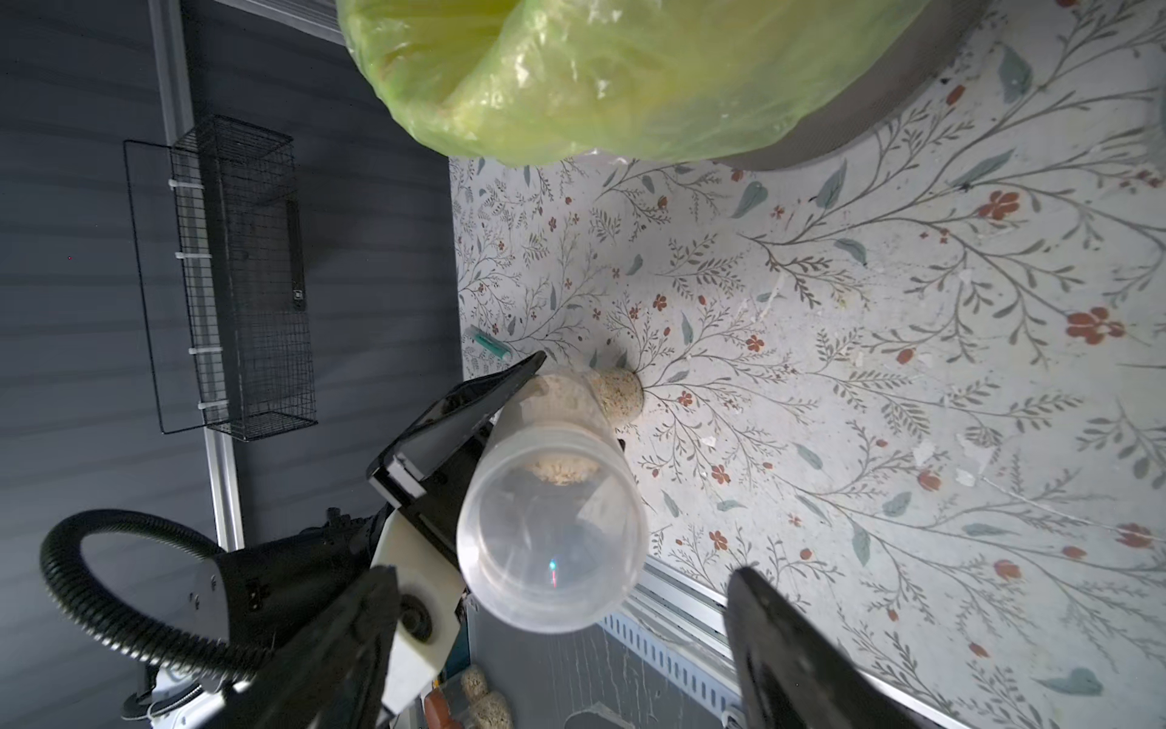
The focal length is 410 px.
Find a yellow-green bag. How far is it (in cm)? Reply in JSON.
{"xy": [524, 82], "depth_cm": 11.6}
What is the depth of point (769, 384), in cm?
35.0
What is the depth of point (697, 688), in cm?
43.8
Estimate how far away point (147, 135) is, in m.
0.535
